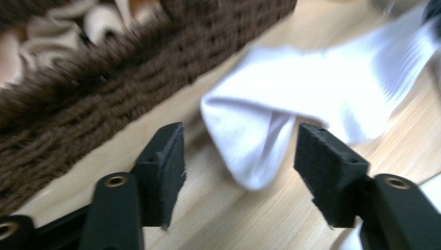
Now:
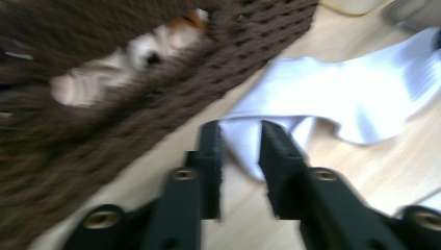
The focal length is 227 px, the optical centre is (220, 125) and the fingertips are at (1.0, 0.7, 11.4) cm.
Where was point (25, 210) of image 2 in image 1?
out of view
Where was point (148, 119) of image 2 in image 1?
[101, 106]
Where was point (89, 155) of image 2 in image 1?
[29, 147]
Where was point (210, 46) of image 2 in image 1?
[168, 24]
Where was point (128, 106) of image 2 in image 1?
[70, 91]
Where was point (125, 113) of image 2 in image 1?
[67, 98]
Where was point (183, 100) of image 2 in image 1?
[144, 85]
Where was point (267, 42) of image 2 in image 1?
[243, 22]
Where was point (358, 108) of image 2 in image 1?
[343, 104]
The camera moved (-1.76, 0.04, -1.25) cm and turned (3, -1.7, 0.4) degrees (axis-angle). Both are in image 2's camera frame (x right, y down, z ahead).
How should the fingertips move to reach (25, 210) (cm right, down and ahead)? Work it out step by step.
Same point in image 1: out of view, so can't triangulate
Depth by eye ≈ 10.7 cm
Right of the camera = (x - centre x) × depth / focal length = (25 - 220) × 10.7 / 227 = -9.2 cm
Down from the camera = (y - centre y) × depth / focal length = (210 - 125) × 10.7 / 227 = 4.0 cm
From the fingertips = (right, down, depth) - fingertips = (-9.2, 4.0, 10.7) - (1.0, 0.7, 11.4) = (-10.2, 3.3, -0.7) cm
Between the fingers? no
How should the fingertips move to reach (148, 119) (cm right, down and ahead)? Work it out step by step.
Same point in image 1: (101, 106)
Lens distortion: small
Corrected for the turn = (101, 106) rotated by (-3, 1.7, -0.4) degrees = (110, 119)
Parallax in x = 110 - 148 = -38 px
Pixels from centre = 110 - 220 = -110 px
Depth = (focal length × move right - pixels from centre × move ahead) / parallax = (227 × (-1.76) - (-110) × (-1.25)) / (-38) = (-399.52 - 137.5) / (-38) = -537.02 / (-38) = 14.1 cm
Right of the camera = (x - centre x) × depth / focal length = (148 - 220) × 14.1 / 227 = -4.5 cm
Down from the camera = (y - centre y) × depth / focal length = (119 - 125) × 14.1 / 227 = -0.4 cm
From the fingertips = (right, down, depth) - fingertips = (-4.5, -0.4, 14.1) - (1.0, 0.7, 11.4) = (-5.5, -1.1, 2.7) cm
Between the fingers? no
